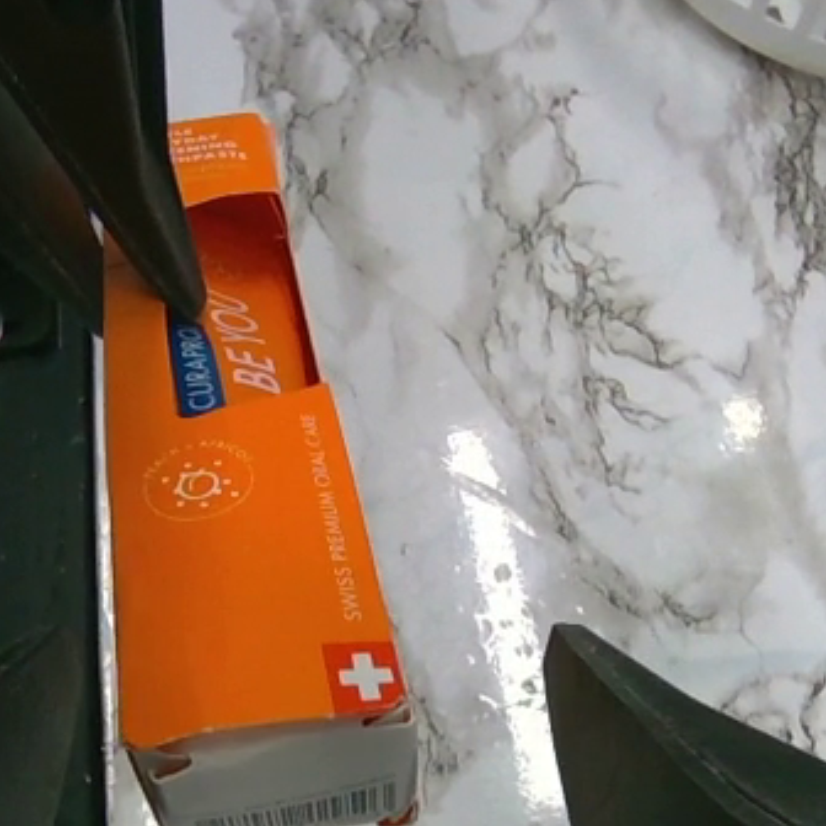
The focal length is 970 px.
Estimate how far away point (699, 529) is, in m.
0.35
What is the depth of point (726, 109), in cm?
42.3
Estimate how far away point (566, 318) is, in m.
0.39
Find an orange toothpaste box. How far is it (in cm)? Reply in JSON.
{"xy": [266, 701], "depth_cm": 11.7}
